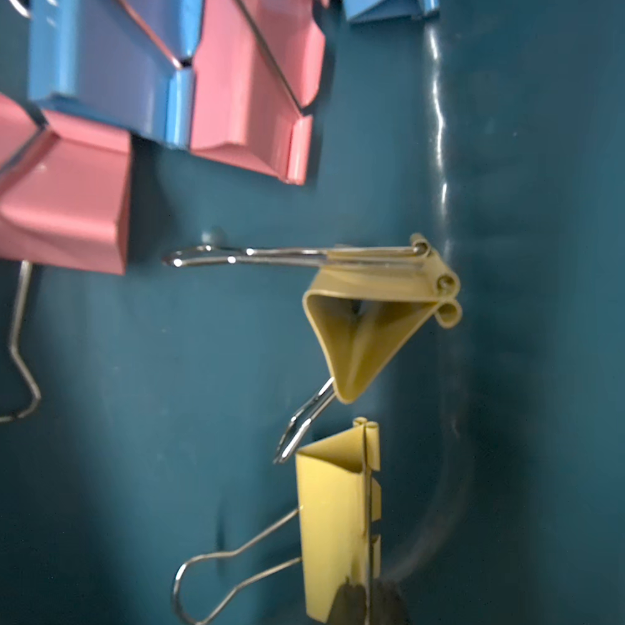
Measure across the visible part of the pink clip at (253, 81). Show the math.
True size ≈ 2.8 cm
Edge pixels: (195, 73), (316, 91)
Apparent size = √((316 - 195)² + (91 - 73)²) = 122 px
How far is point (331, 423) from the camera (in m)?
0.125
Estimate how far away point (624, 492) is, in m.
0.101
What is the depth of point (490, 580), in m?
0.130
